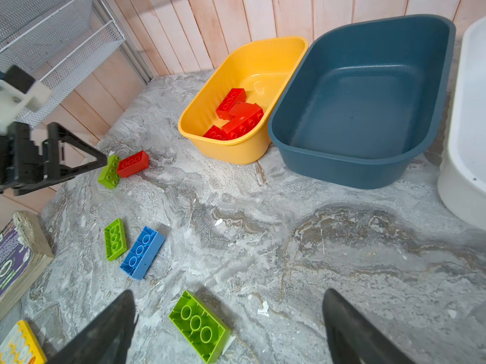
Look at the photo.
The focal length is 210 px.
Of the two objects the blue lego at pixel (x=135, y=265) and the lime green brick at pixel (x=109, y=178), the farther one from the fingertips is the lime green brick.
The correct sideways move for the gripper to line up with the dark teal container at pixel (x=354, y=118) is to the right.
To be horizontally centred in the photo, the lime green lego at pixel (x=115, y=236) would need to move right.
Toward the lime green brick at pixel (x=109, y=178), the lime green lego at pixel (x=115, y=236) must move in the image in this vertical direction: up.
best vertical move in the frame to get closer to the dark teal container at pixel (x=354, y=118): up
